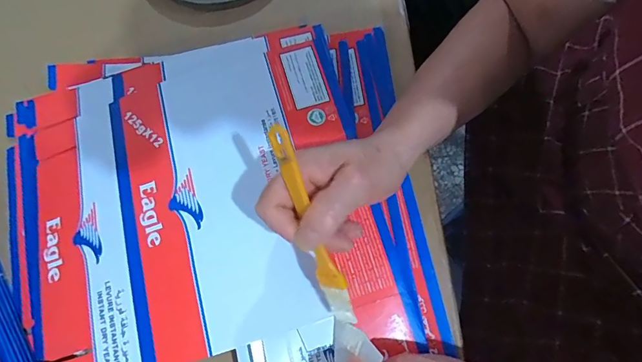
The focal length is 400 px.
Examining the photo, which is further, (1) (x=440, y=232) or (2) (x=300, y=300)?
(1) (x=440, y=232)

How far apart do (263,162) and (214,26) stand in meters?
0.177

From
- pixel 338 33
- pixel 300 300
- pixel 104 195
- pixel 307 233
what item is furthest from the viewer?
pixel 338 33

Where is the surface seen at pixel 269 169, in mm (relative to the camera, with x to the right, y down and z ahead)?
(-43, -10, 327)

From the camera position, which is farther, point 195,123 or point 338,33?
point 338,33

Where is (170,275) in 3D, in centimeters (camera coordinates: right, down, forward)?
(-11.5, 7.2, 30.4)

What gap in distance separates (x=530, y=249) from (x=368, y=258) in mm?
219

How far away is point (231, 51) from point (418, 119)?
7.53 inches

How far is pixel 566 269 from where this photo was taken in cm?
38.5

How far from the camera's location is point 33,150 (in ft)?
1.219

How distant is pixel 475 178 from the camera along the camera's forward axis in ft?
1.591

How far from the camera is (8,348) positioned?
0.315 m

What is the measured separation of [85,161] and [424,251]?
307 millimetres

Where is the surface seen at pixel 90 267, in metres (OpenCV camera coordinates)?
(-0.185, 0.070, 0.319)

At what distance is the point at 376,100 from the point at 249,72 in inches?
4.66

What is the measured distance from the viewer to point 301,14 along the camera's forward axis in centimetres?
40.1

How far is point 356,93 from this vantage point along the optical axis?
37.2 cm

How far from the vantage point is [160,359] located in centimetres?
28.7

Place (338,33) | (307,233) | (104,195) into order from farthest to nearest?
(338,33), (104,195), (307,233)

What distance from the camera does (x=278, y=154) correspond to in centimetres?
23.8

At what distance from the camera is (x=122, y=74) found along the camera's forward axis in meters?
0.380

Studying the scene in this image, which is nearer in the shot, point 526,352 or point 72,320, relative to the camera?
point 72,320

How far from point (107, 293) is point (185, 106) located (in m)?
0.164
